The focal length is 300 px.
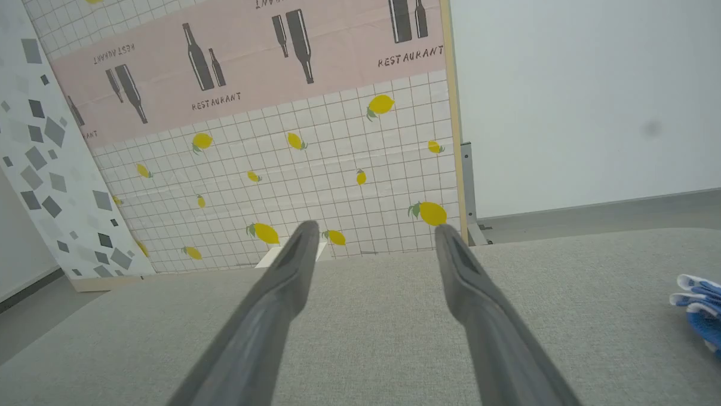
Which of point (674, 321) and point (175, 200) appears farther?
point (175, 200)

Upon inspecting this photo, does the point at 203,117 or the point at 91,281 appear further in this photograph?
the point at 91,281

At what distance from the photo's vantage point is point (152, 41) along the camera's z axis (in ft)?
2.827

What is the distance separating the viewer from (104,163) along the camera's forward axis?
3.470 feet

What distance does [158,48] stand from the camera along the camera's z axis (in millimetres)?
866

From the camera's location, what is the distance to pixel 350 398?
24.3 centimetres

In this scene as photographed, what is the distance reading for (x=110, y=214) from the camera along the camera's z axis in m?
1.149

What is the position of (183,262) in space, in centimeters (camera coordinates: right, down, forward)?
(-70.9, 24.1, 119.1)

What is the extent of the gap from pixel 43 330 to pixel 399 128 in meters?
1.610

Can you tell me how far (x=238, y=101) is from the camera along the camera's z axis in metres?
0.891

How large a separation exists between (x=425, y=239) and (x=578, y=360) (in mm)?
727

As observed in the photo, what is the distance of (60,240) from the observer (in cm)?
126.8

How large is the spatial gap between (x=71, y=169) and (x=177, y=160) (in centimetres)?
48.2

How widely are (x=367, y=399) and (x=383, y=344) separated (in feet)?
0.187

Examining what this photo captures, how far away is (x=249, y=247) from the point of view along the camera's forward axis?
3.607 feet

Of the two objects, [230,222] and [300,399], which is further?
[230,222]

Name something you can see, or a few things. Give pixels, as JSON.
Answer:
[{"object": "garment", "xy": [716, 317]}]

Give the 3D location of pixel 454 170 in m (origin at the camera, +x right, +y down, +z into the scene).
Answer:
(0.276, -0.096, 0.854)
